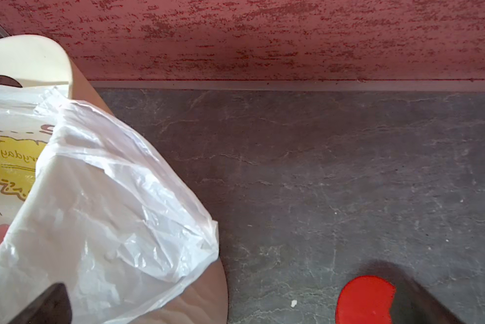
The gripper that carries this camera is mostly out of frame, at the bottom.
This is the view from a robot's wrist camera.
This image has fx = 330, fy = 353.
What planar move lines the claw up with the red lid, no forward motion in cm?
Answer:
The end effector points straight at the red lid after shifting 12.3 cm right and 19.6 cm down.
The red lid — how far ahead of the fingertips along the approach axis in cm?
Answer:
Looking down the gripper's axis, the fingertips are behind the red lid by 13.6 cm.
